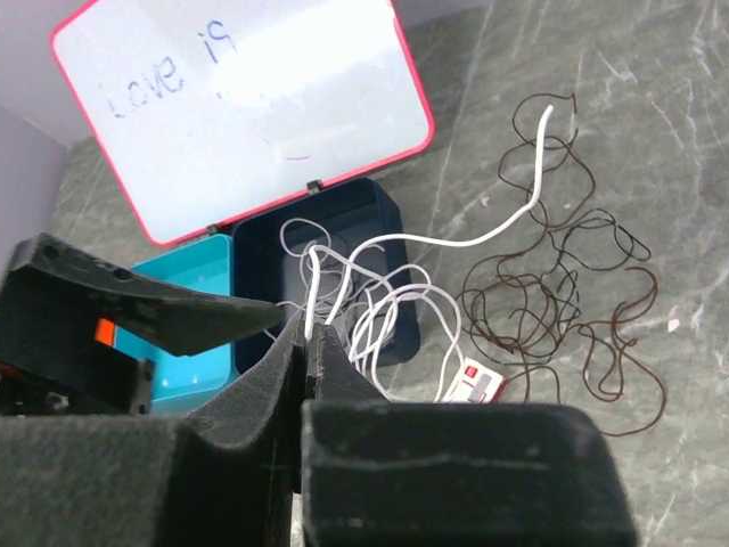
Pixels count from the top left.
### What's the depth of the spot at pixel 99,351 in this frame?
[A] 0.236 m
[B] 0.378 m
[A] 0.236 m

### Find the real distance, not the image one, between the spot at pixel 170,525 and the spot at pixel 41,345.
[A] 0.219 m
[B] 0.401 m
[A] 0.219 m

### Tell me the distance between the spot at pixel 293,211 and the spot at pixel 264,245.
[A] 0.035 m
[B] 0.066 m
[B] 0.066 m

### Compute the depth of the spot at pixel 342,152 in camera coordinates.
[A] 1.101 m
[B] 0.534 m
[B] 0.534 m

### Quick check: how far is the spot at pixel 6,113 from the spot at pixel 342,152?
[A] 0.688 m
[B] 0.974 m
[A] 0.688 m

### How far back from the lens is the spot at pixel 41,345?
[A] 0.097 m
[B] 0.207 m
[B] 0.207 m

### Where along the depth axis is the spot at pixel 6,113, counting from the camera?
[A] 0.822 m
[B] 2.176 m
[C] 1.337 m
[A] 0.822 m

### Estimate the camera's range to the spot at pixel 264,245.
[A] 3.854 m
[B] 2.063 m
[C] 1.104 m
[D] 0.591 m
[D] 0.591 m

